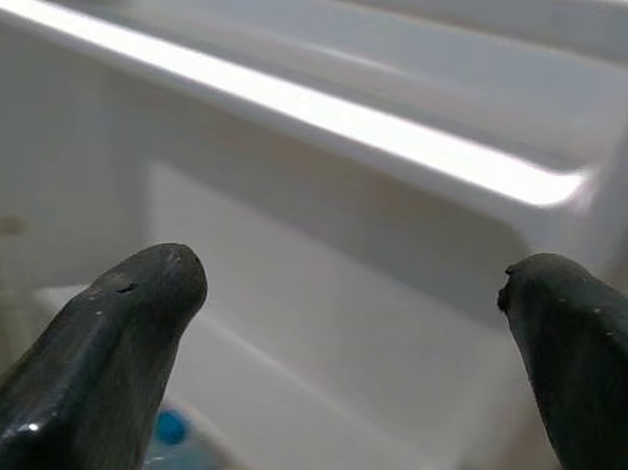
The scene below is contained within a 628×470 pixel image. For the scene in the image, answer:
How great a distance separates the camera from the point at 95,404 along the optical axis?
60mm

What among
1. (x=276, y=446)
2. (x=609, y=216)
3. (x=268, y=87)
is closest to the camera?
(x=609, y=216)

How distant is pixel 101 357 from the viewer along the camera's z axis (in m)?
0.063

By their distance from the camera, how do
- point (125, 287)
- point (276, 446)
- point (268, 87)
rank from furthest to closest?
point (276, 446) → point (268, 87) → point (125, 287)

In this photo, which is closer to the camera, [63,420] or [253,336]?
[63,420]

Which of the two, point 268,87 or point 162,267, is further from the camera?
point 268,87

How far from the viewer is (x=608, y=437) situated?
0.069 m

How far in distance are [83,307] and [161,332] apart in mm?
14

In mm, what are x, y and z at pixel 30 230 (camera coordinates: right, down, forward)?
(-211, -3, 375)

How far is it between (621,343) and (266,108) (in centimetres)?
14.7

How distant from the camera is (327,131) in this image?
0.569ft

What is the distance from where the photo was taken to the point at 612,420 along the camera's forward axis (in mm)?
68

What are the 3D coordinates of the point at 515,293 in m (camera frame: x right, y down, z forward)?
(0.038, 0.011, 0.096)

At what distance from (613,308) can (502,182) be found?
0.078 meters

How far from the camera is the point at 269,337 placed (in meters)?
0.315

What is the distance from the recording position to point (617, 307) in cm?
7.2

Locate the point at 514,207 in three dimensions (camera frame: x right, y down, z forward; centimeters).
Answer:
(5.6, -0.7, 14.2)

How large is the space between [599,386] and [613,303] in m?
0.012

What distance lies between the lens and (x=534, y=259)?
3.73 inches

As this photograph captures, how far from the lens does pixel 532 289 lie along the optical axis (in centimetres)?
8.9

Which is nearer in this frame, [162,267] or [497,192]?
[162,267]

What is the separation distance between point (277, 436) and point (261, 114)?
0.640 feet

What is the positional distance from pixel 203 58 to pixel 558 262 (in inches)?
6.40
